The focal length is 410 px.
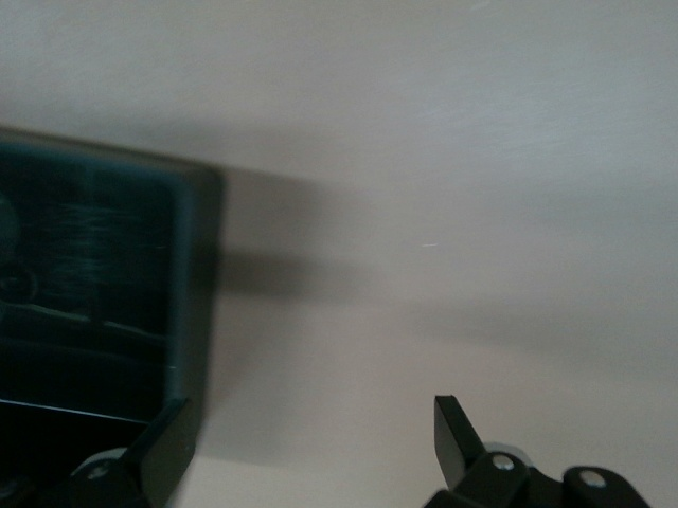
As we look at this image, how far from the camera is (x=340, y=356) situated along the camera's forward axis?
327 mm

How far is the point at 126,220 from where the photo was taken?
283 mm

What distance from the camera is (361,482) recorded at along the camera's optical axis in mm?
365

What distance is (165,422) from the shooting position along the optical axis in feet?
0.422

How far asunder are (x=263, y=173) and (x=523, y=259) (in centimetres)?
19.9

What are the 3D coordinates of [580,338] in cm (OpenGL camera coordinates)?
(18.7, -6.5, -31.9)

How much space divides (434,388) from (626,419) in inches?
6.51

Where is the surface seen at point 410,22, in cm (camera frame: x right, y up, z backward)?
(4.3, 14.7, -25.6)

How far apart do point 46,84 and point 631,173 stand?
40.0 centimetres

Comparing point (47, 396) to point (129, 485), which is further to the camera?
point (47, 396)

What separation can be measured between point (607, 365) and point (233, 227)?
1.025ft

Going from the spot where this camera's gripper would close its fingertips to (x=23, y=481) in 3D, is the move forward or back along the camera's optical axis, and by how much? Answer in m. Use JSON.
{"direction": "back", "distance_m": 0.064}

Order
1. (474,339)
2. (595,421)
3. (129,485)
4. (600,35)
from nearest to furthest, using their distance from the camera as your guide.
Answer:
(129,485), (600,35), (474,339), (595,421)

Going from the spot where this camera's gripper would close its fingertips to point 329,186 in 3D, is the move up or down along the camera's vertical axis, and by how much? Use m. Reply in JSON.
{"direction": "up", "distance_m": 0.108}

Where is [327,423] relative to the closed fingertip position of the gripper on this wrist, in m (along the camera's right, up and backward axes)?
(-0.001, -0.083, -0.183)

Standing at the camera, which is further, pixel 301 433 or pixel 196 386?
pixel 301 433

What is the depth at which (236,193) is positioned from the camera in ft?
0.942

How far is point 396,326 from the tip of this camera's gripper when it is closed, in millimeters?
164

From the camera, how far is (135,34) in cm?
25.9

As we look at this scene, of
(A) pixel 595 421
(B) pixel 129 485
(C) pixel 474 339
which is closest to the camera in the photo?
(B) pixel 129 485

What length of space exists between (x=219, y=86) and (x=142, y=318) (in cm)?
17.7

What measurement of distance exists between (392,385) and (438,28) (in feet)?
0.863

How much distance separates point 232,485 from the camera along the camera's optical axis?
36.7 centimetres

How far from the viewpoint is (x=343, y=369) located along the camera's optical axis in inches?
13.02

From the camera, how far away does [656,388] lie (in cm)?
33.1

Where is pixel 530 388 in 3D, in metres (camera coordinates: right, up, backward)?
(0.154, -0.109, -0.334)

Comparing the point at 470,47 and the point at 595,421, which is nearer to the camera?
the point at 470,47
